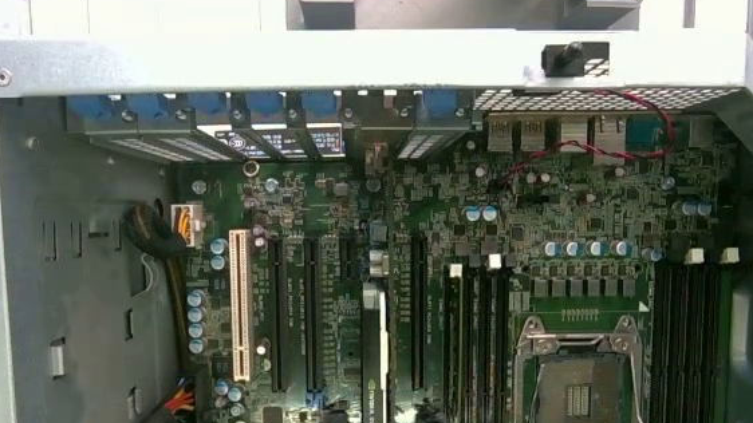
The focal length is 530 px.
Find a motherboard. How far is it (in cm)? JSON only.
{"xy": [535, 297], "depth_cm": 30.8}
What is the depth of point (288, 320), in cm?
30.9
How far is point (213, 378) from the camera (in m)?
0.309
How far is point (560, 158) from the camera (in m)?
0.301
